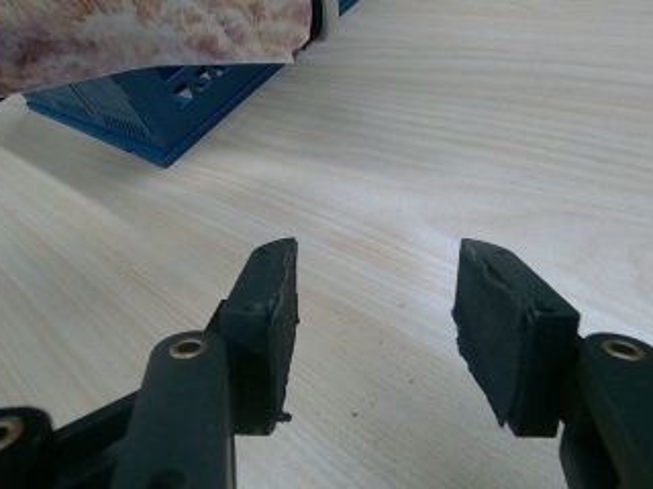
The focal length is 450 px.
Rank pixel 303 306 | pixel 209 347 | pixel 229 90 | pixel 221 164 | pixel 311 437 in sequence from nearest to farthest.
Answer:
pixel 209 347
pixel 311 437
pixel 303 306
pixel 221 164
pixel 229 90

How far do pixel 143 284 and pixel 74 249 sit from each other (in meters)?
0.068

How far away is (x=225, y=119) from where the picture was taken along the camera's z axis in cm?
30.5

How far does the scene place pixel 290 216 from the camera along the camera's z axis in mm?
223

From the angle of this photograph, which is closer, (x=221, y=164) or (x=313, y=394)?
(x=313, y=394)

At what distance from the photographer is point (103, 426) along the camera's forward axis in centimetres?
6.4

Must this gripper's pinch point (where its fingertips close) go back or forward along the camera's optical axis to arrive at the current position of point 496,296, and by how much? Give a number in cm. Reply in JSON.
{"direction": "back", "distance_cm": 3.3}

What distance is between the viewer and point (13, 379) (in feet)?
0.686

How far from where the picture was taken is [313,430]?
0.499 ft

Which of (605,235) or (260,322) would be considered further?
(605,235)

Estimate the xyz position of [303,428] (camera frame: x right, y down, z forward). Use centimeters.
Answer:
(-0.8, 6.4, 15.3)

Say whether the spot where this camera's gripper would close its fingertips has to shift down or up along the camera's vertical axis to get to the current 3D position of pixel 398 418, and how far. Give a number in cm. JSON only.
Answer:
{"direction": "down", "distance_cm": 5.1}

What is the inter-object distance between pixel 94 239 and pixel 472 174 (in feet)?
0.697

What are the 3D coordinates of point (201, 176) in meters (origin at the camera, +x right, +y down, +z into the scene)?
(-0.075, -0.041, 0.269)

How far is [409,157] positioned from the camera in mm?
225

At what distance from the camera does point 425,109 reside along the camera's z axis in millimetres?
247

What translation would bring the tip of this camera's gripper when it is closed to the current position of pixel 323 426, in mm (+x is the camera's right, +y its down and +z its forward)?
(-13, 56, 40)

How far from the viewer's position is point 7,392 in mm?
205

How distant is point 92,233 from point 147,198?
3.7 centimetres

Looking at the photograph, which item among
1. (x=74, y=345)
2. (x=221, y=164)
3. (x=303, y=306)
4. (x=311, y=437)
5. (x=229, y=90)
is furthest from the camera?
(x=229, y=90)

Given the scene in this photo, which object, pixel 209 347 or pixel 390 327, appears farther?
pixel 390 327

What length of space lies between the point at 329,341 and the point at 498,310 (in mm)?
102

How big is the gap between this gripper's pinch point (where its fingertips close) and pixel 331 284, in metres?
0.079

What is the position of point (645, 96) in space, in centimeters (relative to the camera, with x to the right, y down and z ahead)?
(15.0, -7.0, 20.3)

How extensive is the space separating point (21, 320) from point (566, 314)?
0.850 ft

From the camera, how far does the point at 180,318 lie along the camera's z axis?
0.664 feet

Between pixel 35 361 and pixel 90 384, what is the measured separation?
0.041 m
